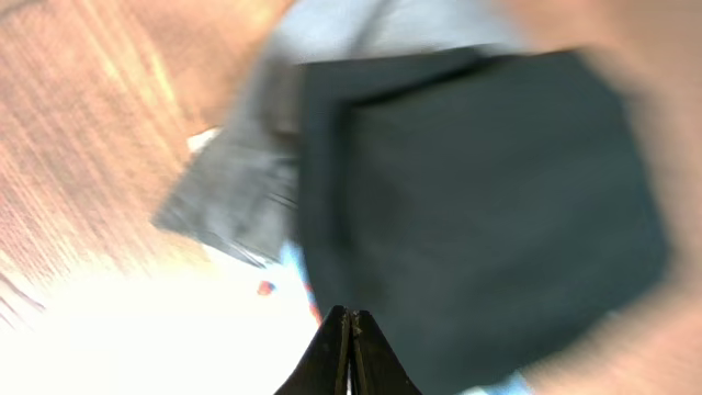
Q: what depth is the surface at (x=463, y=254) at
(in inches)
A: 7.6 in
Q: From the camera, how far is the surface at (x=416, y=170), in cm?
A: 18.5 cm
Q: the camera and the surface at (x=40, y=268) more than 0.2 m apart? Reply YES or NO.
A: YES
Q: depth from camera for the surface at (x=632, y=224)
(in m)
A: 0.209 m
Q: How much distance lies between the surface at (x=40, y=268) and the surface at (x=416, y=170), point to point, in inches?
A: 11.1 in
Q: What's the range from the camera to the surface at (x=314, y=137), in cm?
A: 19.3 cm
